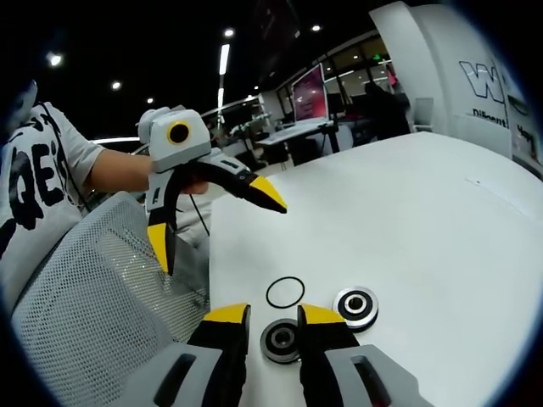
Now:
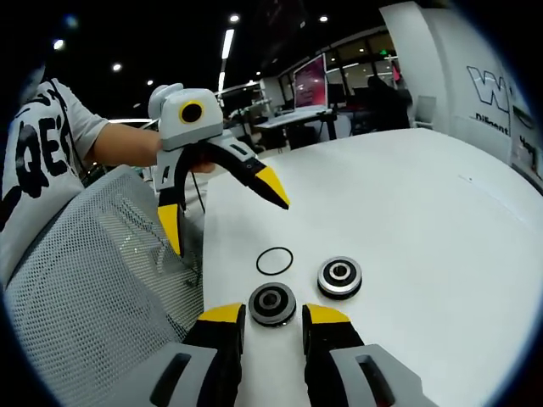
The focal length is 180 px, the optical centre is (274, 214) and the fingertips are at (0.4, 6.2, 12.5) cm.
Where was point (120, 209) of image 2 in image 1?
[121, 238]
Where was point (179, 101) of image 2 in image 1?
[166, 123]
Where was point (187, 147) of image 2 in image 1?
[178, 167]
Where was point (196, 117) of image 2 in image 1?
[183, 137]
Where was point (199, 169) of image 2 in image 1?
[192, 189]
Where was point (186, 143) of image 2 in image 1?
[176, 164]
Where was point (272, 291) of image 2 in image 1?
[285, 328]
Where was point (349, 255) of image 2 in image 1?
[363, 284]
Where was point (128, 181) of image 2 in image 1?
[127, 209]
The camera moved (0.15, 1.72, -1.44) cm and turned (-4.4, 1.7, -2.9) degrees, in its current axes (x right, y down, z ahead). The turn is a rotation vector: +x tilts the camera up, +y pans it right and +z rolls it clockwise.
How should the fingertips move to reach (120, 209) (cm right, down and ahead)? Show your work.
Same point in image 1: (121, 238)
Lens distortion: too large to triangulate
Depth by eye ≈ 17.4 cm
Right of the camera ≈ -20.5 cm
Down from the camera ≈ -0.7 cm
Offset = (right, down, depth) - fingertips = (-20.5, -0.7, 17.4) - (0.4, 6.2, 12.5) = (-20.9, -6.9, 4.9) cm
Would closing now pinch that exact spot? no
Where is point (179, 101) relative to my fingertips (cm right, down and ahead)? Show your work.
Same point in image 1: (166, 123)
Lens distortion: too large to triangulate
Depth by eye ≈ 14.0 cm
Right of the camera ≈ -9.8 cm
Down from the camera ≈ -11.8 cm
Offset = (right, down, depth) - fingertips = (-9.8, -11.8, 14.0) - (0.4, 6.2, 12.5) = (-10.2, -18.0, 1.5) cm
Would closing now pinch that exact spot? no
